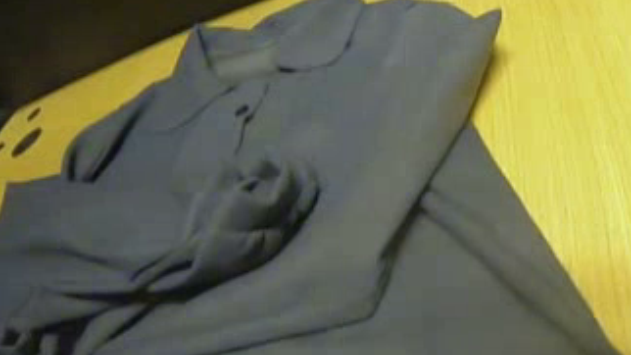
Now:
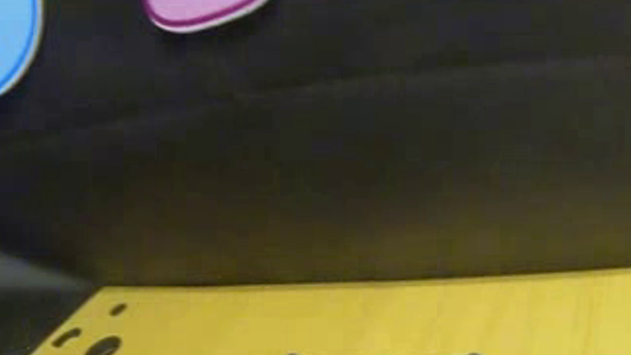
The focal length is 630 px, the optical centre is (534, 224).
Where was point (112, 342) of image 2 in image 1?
[34, 133]
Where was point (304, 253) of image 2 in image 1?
out of view
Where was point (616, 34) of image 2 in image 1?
out of view
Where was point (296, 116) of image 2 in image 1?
out of view
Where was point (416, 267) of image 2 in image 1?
out of view
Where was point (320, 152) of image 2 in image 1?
out of view
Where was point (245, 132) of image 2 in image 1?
out of view
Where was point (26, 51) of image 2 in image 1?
out of view
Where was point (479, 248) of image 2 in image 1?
out of view
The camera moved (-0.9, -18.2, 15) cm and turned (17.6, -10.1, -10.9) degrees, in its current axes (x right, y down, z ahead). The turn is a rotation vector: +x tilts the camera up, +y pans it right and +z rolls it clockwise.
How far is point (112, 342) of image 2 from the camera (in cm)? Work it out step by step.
Match in image 1: (34, 133)
Lens distortion: too large to triangulate
Depth by eye ≈ 59.6 cm
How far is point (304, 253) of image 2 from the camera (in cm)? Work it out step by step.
Match in image 1: out of view, so can't triangulate
Depth by eye ≈ 56.9 cm
